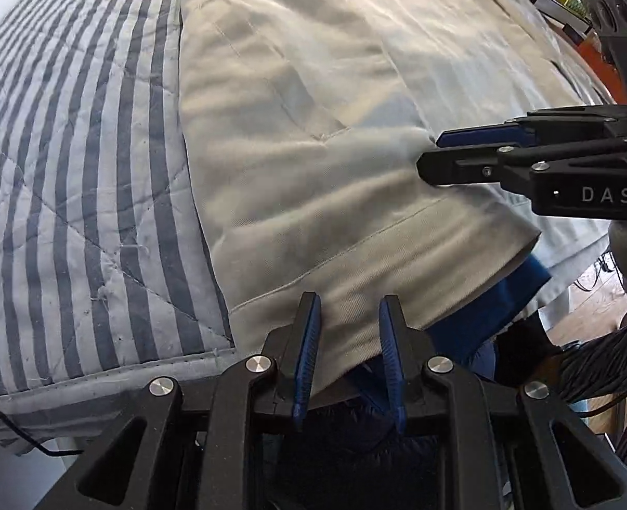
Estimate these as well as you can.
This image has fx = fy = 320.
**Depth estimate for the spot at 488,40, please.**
27.2 cm or so.

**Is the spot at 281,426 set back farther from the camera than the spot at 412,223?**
No

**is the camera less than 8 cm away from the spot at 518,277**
No

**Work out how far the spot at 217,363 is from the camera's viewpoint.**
Close to 12.6 cm.

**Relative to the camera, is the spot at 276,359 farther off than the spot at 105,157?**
No

